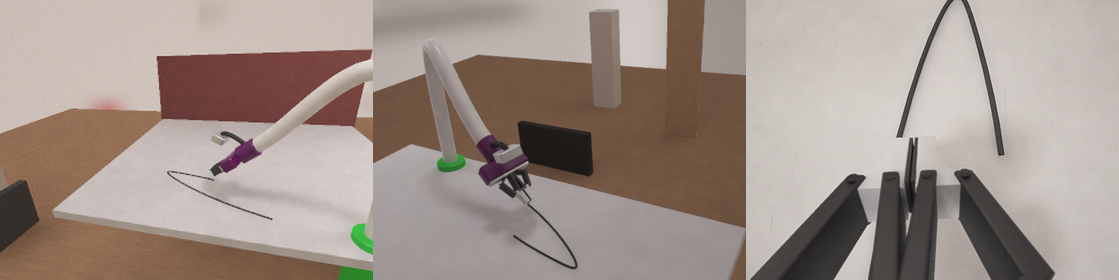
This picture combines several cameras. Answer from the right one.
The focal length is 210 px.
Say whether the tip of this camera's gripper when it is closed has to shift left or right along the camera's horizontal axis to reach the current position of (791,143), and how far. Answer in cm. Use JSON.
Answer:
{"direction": "left", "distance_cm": 12.5}

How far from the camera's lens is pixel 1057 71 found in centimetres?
19.5

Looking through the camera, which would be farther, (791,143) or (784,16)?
(784,16)

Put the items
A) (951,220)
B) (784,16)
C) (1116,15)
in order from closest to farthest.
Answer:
(951,220) < (1116,15) < (784,16)

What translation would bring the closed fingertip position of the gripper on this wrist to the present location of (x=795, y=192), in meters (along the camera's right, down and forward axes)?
(-0.111, 0.040, 0.065)

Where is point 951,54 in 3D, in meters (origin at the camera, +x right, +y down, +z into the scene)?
(0.020, -0.088, 0.211)

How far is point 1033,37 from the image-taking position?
0.209 metres

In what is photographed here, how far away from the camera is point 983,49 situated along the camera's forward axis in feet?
0.687

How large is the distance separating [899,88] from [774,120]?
0.423 feet

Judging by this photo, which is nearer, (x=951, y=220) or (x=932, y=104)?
(x=951, y=220)

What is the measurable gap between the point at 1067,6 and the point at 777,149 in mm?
327

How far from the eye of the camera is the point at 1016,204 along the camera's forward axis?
163mm

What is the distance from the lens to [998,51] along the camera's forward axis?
20.7 cm

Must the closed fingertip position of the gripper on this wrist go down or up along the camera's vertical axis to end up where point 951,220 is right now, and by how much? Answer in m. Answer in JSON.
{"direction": "down", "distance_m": 0.057}

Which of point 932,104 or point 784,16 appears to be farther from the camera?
point 784,16

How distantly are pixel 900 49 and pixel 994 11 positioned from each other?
0.110m

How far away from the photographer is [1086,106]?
18.3cm

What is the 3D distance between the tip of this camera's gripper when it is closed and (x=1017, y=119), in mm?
112

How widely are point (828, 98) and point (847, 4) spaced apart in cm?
12.4

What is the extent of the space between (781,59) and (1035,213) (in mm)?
296

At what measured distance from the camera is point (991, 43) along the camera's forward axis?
8.30 inches

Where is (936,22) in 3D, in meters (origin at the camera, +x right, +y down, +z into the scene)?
(0.005, -0.125, 0.218)

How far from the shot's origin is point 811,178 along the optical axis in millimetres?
184

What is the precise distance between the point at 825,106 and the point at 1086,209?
0.246m

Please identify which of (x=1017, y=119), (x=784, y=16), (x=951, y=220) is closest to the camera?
(x=951, y=220)

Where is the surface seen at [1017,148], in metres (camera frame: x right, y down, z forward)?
(0.073, 0.007, 0.177)

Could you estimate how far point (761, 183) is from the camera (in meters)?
0.187
